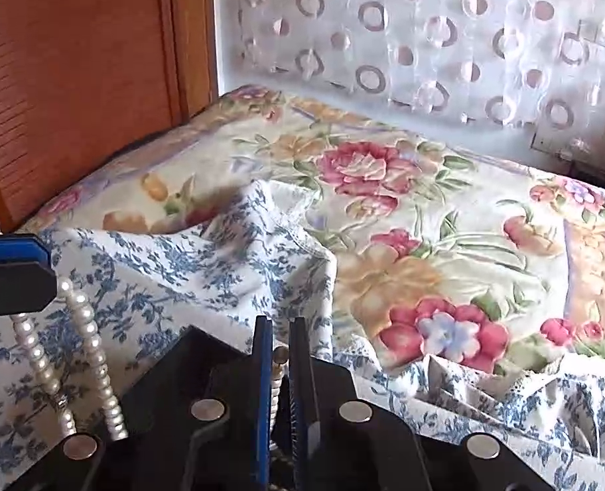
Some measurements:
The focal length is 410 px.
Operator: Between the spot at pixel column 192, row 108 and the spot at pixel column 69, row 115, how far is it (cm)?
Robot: About 54.2 centimeters, straight-line.
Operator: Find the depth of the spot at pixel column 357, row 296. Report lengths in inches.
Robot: It's roughly 28.2 inches from the lens.
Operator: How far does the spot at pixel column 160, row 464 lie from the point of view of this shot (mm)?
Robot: It's roughly 62 millimeters from the lens.
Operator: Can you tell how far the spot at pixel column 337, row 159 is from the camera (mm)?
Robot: Depth: 1110 millimeters.
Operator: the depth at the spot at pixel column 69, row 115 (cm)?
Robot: Roughly 89.2 centimeters.
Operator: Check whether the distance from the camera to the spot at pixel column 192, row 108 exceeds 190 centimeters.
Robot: No.
